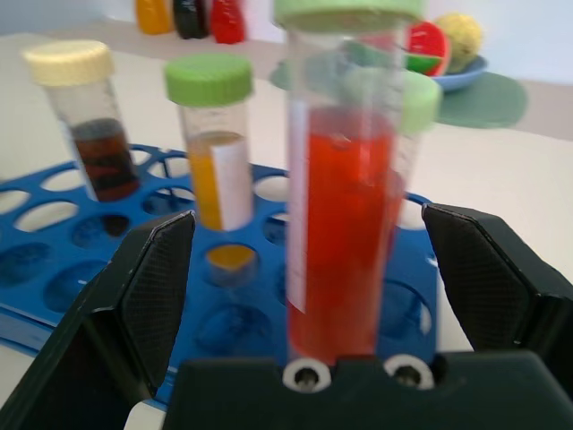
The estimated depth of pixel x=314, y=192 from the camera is 98 mm.
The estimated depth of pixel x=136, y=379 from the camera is 67 mm.
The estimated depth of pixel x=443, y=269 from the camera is 94 mm.
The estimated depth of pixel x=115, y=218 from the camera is 189 mm.
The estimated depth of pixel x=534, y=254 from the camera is 68 mm.
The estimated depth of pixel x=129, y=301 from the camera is 62 mm.
